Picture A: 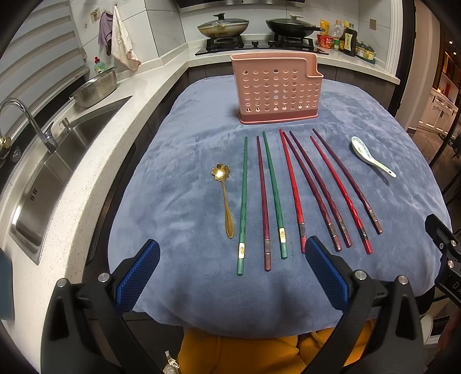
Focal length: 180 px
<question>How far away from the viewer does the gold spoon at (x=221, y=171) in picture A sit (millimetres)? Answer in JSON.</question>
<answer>{"answer_mm": 279}</answer>
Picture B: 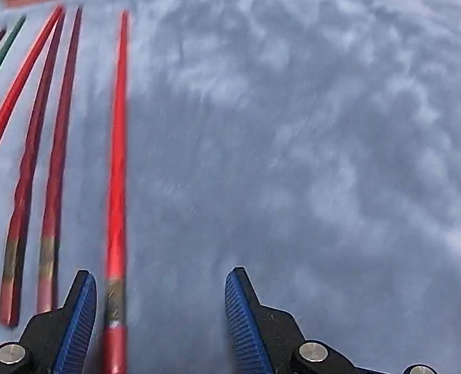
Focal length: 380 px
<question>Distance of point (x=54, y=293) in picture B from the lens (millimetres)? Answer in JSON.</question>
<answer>{"answer_mm": 139}</answer>
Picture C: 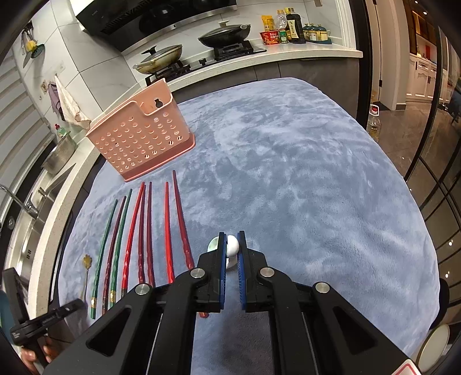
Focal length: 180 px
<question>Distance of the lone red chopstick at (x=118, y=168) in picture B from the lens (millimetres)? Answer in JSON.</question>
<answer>{"answer_mm": 172}</answer>
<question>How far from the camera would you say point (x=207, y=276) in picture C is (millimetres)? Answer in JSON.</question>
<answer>{"answer_mm": 71}</answer>
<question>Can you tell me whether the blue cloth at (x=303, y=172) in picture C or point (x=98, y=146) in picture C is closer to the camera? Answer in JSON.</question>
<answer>{"answer": "blue cloth at (x=303, y=172) in picture C"}</answer>
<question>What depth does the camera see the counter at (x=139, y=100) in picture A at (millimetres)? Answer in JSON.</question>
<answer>{"answer_mm": 436}</answer>
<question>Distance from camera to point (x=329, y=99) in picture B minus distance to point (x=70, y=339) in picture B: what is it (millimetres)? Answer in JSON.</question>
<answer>{"answer_mm": 116}</answer>
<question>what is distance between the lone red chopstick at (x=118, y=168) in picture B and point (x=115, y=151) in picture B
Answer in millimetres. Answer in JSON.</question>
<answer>{"answer_mm": 10}</answer>
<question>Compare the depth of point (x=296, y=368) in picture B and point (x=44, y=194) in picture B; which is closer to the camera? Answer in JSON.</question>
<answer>{"answer": "point (x=296, y=368) in picture B"}</answer>
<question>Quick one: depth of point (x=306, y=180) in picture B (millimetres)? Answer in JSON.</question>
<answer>{"answer_mm": 171}</answer>
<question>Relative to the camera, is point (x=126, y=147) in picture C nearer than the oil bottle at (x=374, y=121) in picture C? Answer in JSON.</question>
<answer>{"answer": true}</answer>
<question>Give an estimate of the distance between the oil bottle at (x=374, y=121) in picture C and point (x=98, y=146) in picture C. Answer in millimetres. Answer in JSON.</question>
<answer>{"answer_mm": 1595}</answer>
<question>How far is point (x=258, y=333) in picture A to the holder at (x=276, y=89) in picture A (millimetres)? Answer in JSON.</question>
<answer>{"answer_mm": 390}</answer>
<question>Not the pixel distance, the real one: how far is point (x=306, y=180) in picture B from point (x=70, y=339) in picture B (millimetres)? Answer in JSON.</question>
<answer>{"answer_mm": 122}</answer>
